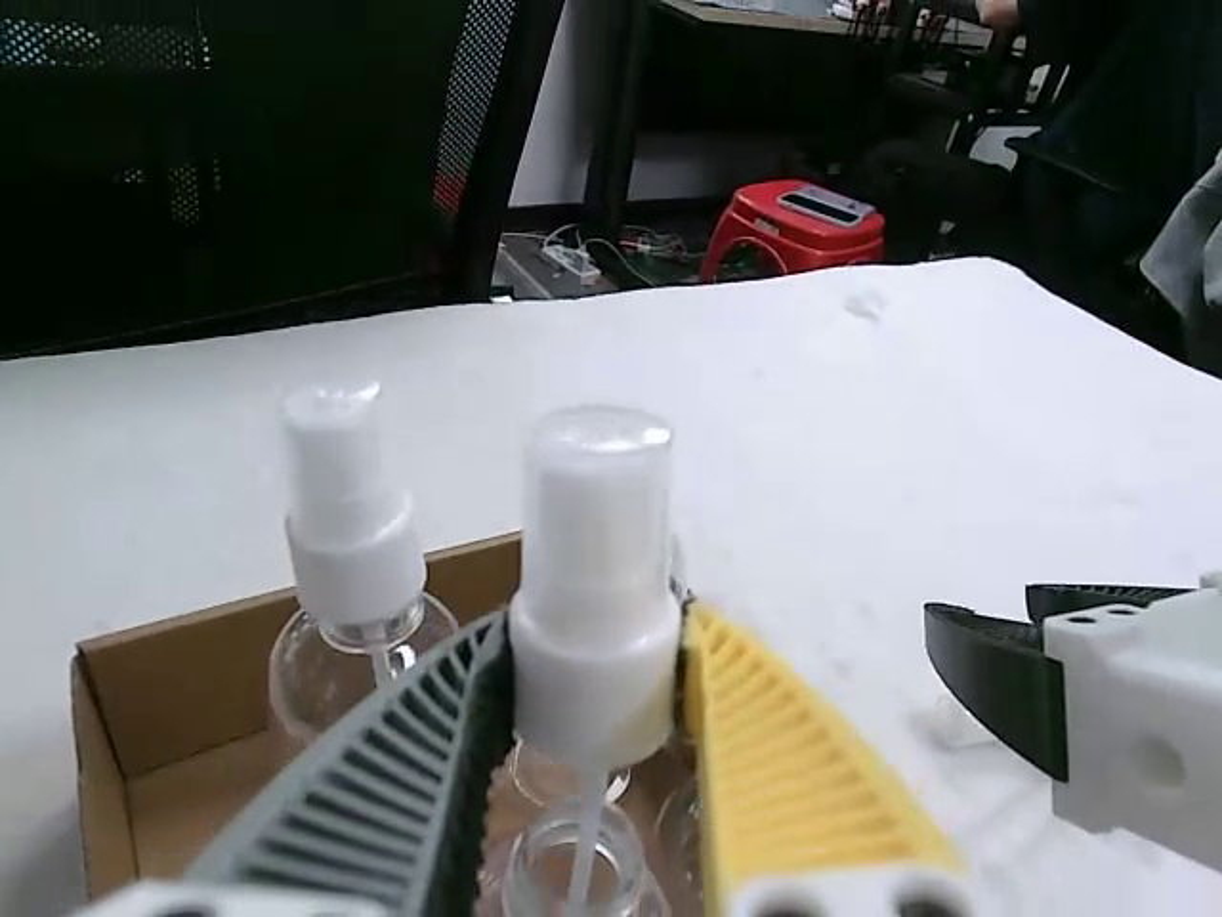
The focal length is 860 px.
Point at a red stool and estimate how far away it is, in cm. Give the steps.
Position in the image: (808, 228)
Endpoints: (715, 234), (880, 216)
Size in pixels = √((880 − 715)² + (234 − 216)²) = 166 px
Physical size ≈ 30.6 cm
Depth = focal length × physical size / size in pixels = 860 × 30.6 / 166 = 158.5 cm
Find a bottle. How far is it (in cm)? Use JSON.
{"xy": [316, 682], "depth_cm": 16.6}
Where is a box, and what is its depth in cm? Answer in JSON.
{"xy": [167, 692], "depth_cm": 23.0}
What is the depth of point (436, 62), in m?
0.53
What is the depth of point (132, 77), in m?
0.45
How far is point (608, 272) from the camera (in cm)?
200.5
